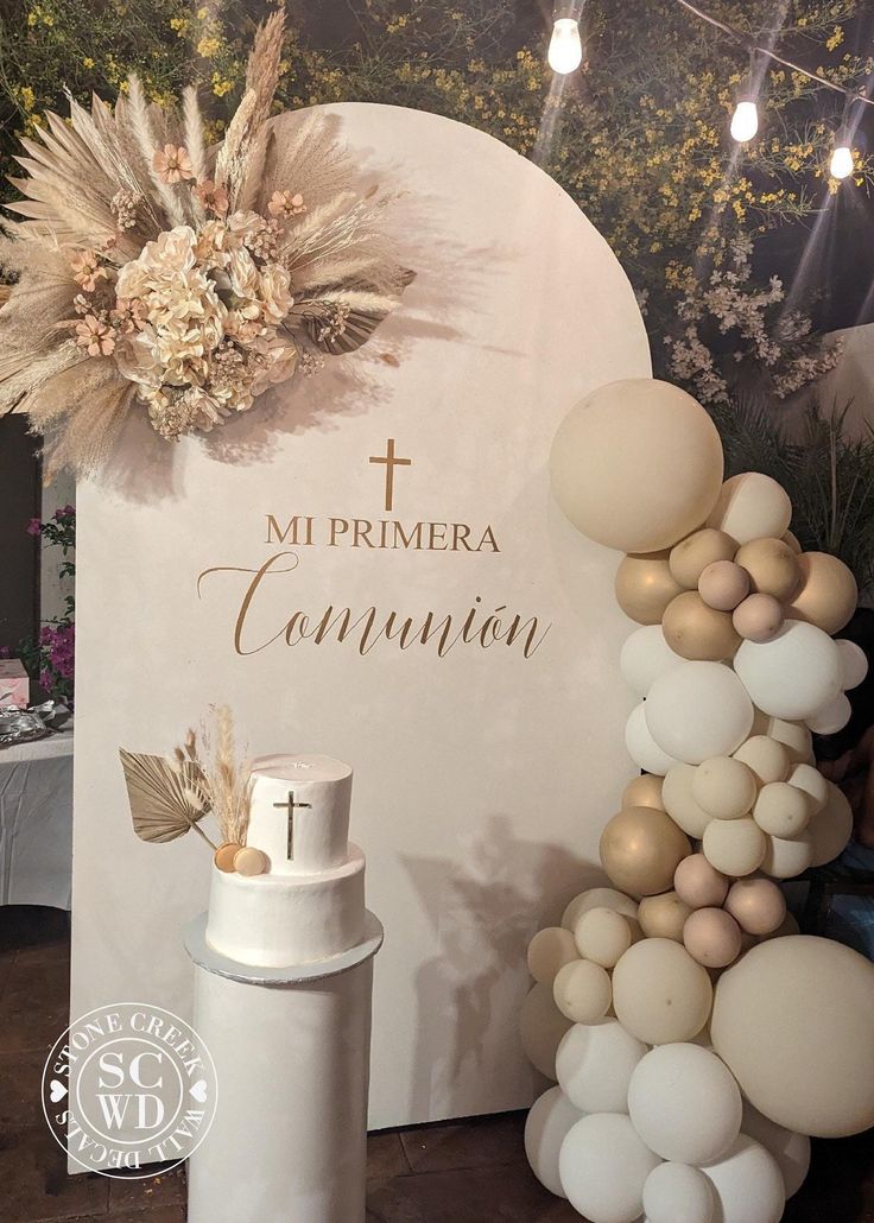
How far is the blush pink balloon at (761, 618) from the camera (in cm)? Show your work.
Edge pixels: (732, 618), (784, 618)
Physical size: about 10.5 cm
Size in pixels = 784 - 732 = 52 px
Focal length: about 960 px
Depth = focal length * physical size / size in pixels = 960 * 10.5 / 52 = 193.8 cm
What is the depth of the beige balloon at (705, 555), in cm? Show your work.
Edge pixels: (672, 578), (727, 535)
Physical size: about 14.7 cm
Size in pixels = sqrt((727 - 672)^2 + (578 - 535)^2) = 70 px
Depth = focal length * physical size / size in pixels = 960 * 14.7 / 70 = 201.6 cm
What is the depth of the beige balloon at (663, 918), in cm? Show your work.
Edge pixels: (637, 914), (689, 914)
Physical size: about 11.2 cm
Size in pixels = 689 - 637 = 52 px
Depth = focal length * physical size / size in pixels = 960 * 11.2 / 52 = 206.8 cm
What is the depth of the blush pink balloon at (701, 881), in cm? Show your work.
Edge pixels: (698, 853), (698, 909)
Physical size: about 11.7 cm
Size in pixels = 909 - 853 = 56 px
Depth = focal length * physical size / size in pixels = 960 * 11.7 / 56 = 200.6 cm
